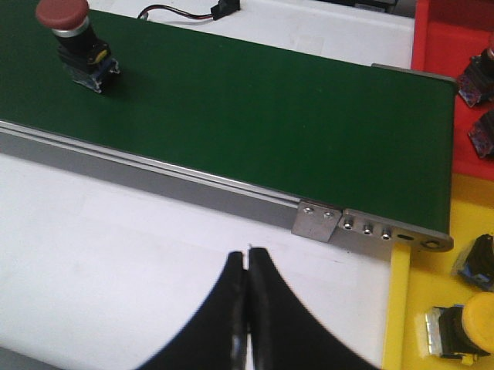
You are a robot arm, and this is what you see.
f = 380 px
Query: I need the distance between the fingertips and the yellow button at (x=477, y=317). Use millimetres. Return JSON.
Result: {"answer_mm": 199}
